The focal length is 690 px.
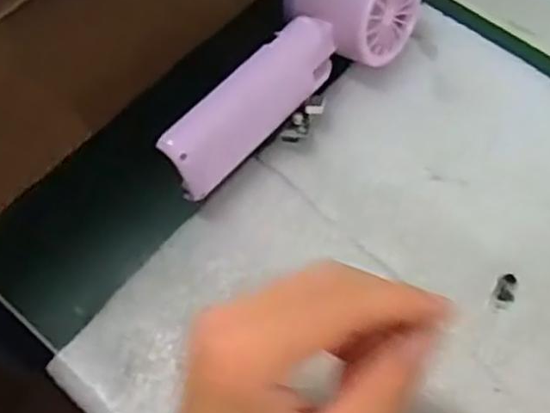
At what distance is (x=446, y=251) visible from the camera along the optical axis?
33.4cm

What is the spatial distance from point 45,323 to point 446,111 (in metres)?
0.235

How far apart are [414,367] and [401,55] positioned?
0.204 metres

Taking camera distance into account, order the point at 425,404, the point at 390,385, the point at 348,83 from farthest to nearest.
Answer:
the point at 348,83
the point at 425,404
the point at 390,385

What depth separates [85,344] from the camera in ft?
1.067

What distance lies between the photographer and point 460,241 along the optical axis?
1.102ft

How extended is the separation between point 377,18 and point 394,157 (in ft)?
0.243

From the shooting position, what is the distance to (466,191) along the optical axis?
0.346m

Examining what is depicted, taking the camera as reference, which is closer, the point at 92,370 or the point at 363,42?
the point at 92,370

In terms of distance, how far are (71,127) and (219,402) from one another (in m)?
0.206

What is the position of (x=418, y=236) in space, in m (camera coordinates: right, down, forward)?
(0.070, 0.015, 0.337)

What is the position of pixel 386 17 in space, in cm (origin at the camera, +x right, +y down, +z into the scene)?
(5.8, -9.9, 36.0)

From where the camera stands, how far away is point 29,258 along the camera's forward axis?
358mm

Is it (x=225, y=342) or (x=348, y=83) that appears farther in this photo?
(x=348, y=83)

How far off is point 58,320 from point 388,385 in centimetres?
19.3

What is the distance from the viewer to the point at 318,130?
14.28 inches

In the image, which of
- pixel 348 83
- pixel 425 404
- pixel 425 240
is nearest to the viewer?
pixel 425 404

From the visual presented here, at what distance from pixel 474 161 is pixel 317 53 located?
0.321 feet

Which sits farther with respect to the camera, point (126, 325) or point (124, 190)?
point (124, 190)

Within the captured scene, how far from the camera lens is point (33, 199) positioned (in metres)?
0.364

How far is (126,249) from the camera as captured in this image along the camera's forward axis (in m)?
0.372

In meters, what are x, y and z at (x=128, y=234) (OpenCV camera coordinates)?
(-0.079, 0.015, 0.374)

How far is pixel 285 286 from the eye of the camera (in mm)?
235
